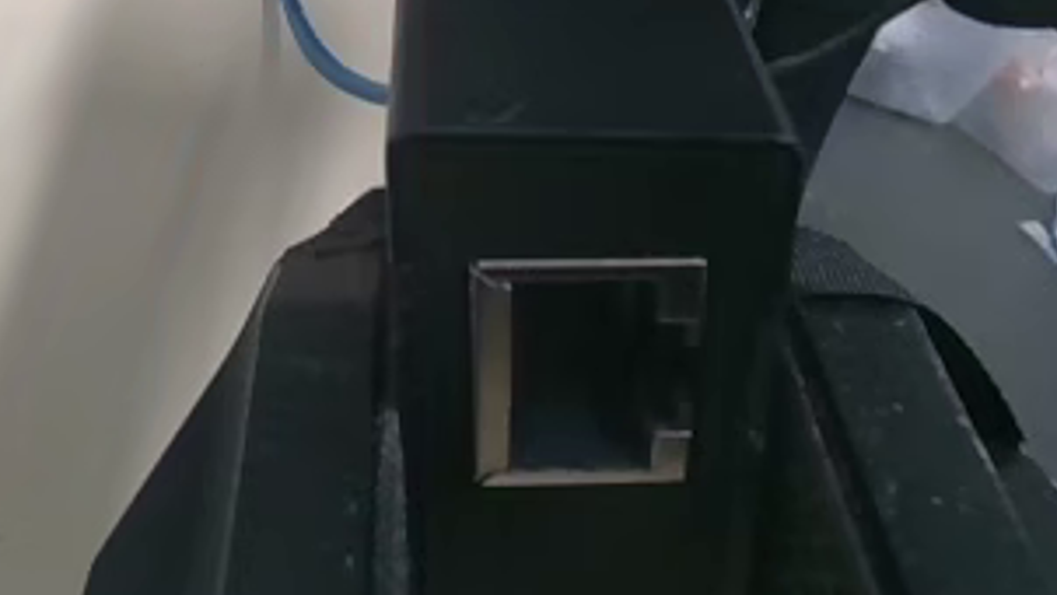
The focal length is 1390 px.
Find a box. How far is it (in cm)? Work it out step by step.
Location: (575, 337)
Endpoints: (397, 362), (757, 362)
Size in the image = 757 − 397 = 360 px
Physical size ≈ 1.9 cm
Distance = focal length × physical size ÷ size in the image = 1390 × 1.9 ÷ 360 = 7.3 cm
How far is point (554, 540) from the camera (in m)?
0.076
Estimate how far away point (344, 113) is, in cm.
33.8
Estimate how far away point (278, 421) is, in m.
0.070
